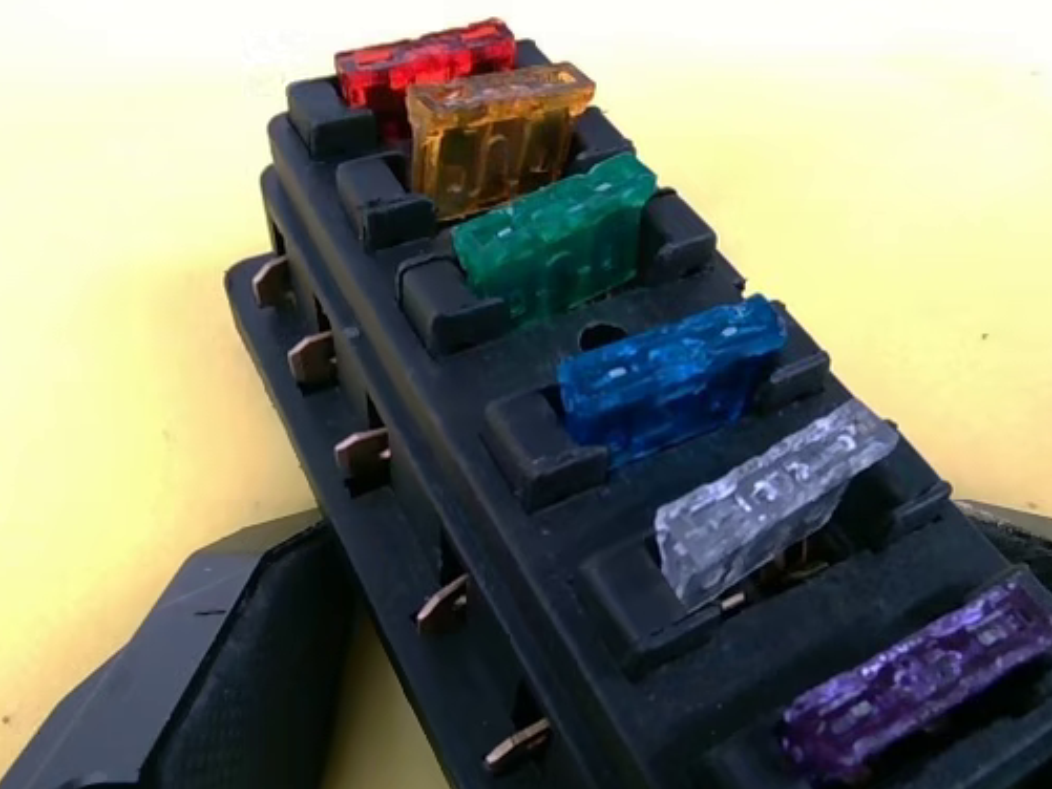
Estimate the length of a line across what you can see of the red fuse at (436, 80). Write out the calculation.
Actual size ≈ 2.2 cm
Edges: (347, 100), (513, 63)
Size in the image = √((513 − 347)² + (100 − 63)²) = 170 px
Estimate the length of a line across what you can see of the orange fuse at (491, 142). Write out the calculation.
Actual size ≈ 1.9 cm
Edges: (415, 154), (569, 131)
Size in the image = √((569 − 415)² + (154 − 131)²) = 156 px
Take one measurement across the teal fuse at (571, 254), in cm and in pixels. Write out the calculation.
Actual size ≈ 1.3 cm
Edges: (543, 189), (591, 299)
Size in the image = √((591 − 543)² + (299 − 189)²) = 120 px
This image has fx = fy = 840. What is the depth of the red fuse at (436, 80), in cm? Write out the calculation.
Depth = focal length × actual size ÷ size in the image = 840 × 2.2 ÷ 170 = 10.9 cm
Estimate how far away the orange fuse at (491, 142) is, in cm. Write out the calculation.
Depth = focal length × actual size ÷ size in the image = 840 × 1.9 ÷ 156 = 10.2 cm
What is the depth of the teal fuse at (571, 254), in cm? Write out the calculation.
Depth = focal length × actual size ÷ size in the image = 840 × 1.3 ÷ 120 = 9.1 cm
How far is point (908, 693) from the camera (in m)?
0.06
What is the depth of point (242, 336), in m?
0.11
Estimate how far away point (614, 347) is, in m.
0.07
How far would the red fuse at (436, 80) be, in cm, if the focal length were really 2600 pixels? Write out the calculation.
Depth = focal length × actual size ÷ size in the image = 2600 × 2.2 ÷ 170 = 33.6 cm
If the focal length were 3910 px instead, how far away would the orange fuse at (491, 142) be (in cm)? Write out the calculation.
Depth = focal length × actual size ÷ size in the image = 3910 × 1.9 ÷ 156 = 47.6 cm
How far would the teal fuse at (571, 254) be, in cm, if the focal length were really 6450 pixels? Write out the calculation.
Depth = focal length × actual size ÷ size in the image = 6450 × 1.3 ÷ 120 = 69.9 cm
